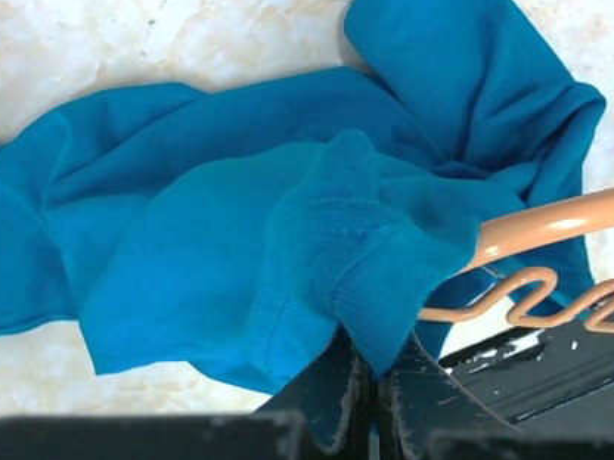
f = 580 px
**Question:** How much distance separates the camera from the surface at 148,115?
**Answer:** 34.1 cm from the camera.

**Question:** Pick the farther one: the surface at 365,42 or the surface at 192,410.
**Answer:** The surface at 192,410 is further.

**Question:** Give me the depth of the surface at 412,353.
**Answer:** Depth: 10.8 cm.

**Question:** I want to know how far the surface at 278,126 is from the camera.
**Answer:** 33.0 cm, roughly.

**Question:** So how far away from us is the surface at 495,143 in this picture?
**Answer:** Around 31.1 cm.

